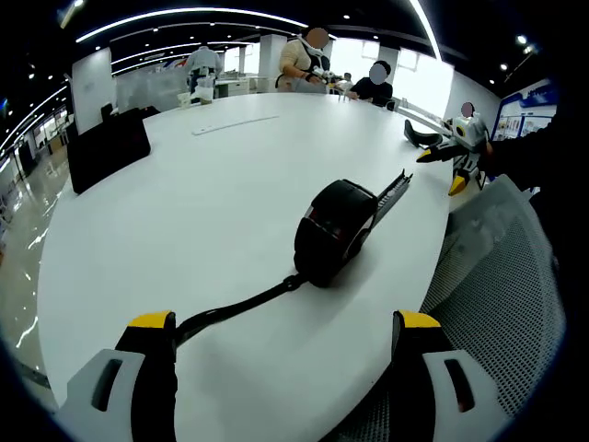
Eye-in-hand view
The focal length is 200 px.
the surface at x=294, y=93 compared to the surface at x=268, y=366, nearer ... the surface at x=268, y=366
larger camera distance the surface at x=189, y=276 or the surface at x=244, y=108 ... the surface at x=244, y=108
the surface at x=325, y=318 z distance from camera ... 16 centimetres
the surface at x=305, y=76 depth value ... 117 centimetres
the surface at x=236, y=250 camera range ... 20 centimetres
the surface at x=325, y=318 to the surface at x=294, y=93 straight line ... 149 centimetres
